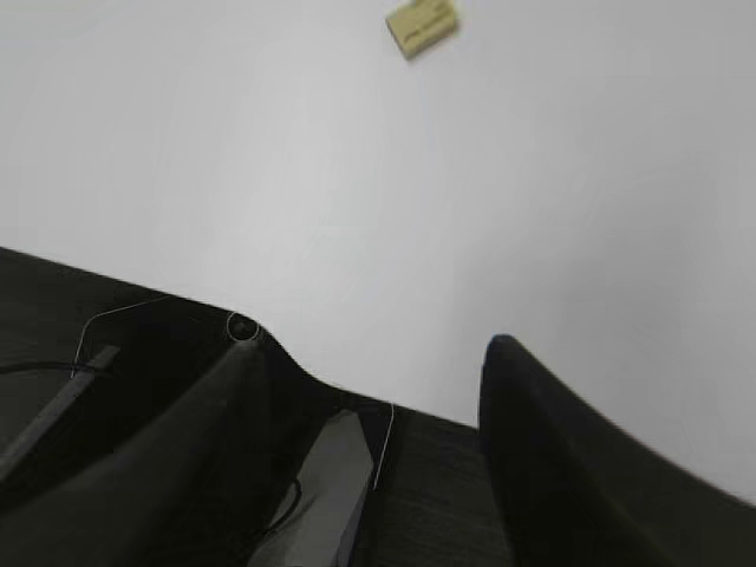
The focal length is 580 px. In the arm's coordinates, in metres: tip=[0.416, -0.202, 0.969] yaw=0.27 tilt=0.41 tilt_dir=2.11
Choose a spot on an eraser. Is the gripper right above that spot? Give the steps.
Eraser: pixel (422, 26)
Going straight down, the gripper lands at: (408, 299)
Offset right in the picture ≈ 0.008 m
Offset up in the picture ≈ 0.136 m
Picture right, in the arm's axes = (cos(yaw), sin(yaw)) = (cos(0.27), sin(0.27)) = (0.964, 0.267)
Picture up, in the arm's axes = (-sin(yaw), cos(yaw)) = (-0.267, 0.964)
Move = offset right * picture right + offset up * picture up = 0.008 * (0.964, 0.267) + 0.136 * (-0.267, 0.964) = (-0.029, 0.133) m
New position = tip + move = (0.416, -0.202) + (-0.029, 0.133) = (0.387, -0.069) m
Distance to move = sqrt((-0.029)^2 + 0.133^2) = 0.136 m
Lined up (within 0.02 m)? 0.136 >= 0.02, so no
